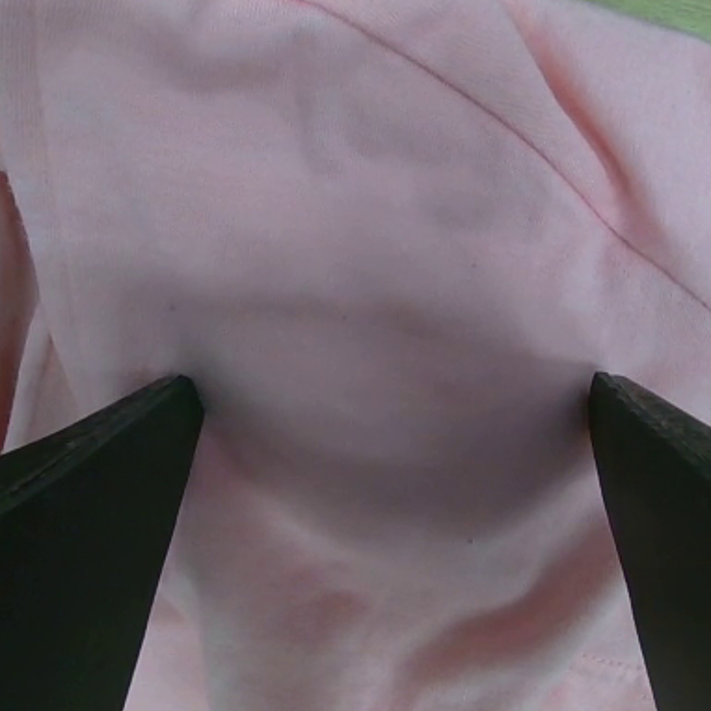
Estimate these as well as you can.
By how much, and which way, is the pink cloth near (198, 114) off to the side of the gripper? Left by 3.5 cm.
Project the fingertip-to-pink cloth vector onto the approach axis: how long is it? Around 3.0 cm.
